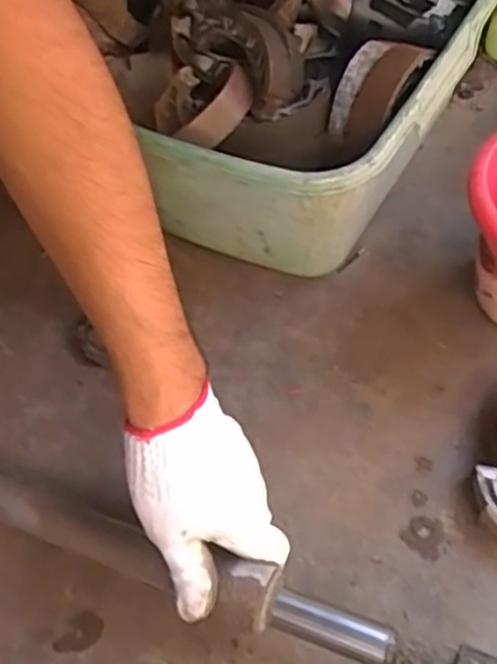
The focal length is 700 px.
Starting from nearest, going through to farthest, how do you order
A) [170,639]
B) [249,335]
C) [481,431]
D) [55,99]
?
[55,99] < [170,639] < [481,431] < [249,335]

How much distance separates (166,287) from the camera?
39.4cm

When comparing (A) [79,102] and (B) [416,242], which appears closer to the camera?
(A) [79,102]

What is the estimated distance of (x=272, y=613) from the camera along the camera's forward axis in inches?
17.47

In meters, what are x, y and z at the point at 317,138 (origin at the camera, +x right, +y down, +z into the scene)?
(0.055, -0.153, 0.548)

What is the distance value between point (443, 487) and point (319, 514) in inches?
3.70

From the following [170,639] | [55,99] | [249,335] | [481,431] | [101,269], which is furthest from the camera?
[249,335]

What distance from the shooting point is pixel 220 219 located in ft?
1.872

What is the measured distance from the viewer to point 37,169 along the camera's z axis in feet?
1.126

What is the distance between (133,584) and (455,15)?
0.519 meters

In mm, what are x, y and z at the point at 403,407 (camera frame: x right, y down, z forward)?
(122, 59, 559)

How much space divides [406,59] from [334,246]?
155mm

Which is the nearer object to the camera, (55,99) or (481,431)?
(55,99)

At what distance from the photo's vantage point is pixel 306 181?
46.9 cm

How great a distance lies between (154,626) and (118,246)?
0.271 meters

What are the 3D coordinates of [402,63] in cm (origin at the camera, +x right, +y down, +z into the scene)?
(11.7, -20.4, 52.1)

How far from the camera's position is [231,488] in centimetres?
44.1

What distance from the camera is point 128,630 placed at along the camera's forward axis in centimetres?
49.0

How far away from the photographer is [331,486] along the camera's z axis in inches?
20.82

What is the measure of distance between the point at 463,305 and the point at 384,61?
8.44 inches

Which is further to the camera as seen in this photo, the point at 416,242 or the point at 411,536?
the point at 416,242

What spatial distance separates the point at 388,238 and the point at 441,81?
15.7 centimetres

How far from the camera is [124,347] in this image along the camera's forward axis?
39.2 cm
